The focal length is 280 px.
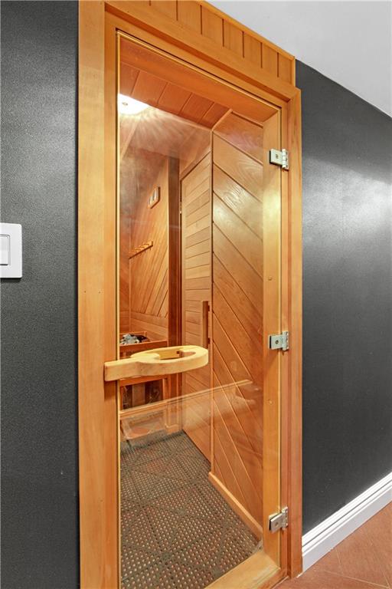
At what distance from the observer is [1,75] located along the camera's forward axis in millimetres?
735

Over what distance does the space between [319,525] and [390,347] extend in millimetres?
1066

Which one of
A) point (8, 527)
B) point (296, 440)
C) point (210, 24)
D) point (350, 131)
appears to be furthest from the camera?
point (350, 131)

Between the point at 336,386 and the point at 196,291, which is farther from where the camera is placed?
the point at 336,386

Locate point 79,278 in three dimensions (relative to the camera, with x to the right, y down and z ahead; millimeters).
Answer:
(-336, -45, 814)

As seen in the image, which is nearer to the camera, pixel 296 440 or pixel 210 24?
pixel 210 24

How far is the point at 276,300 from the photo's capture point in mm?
1267

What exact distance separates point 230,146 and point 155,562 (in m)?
1.75

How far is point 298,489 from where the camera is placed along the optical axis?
1.27 metres

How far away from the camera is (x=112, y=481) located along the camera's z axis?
894 millimetres

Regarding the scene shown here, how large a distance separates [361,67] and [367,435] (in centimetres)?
194

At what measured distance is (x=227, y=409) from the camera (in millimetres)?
1313

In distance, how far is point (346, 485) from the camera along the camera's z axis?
151 cm

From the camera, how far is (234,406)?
1.33 m

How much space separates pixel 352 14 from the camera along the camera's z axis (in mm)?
1120

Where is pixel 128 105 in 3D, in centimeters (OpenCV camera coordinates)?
(-24, -67, 100)

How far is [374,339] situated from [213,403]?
106 centimetres

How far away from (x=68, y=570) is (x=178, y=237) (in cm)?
113

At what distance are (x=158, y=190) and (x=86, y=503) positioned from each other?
42.1 inches

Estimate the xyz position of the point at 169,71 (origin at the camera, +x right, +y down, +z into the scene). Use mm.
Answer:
(-95, -796, 1014)

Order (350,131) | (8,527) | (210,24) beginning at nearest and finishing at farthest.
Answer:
1. (8,527)
2. (210,24)
3. (350,131)

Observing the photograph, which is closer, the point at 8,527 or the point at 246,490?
the point at 8,527

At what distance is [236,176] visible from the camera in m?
1.32
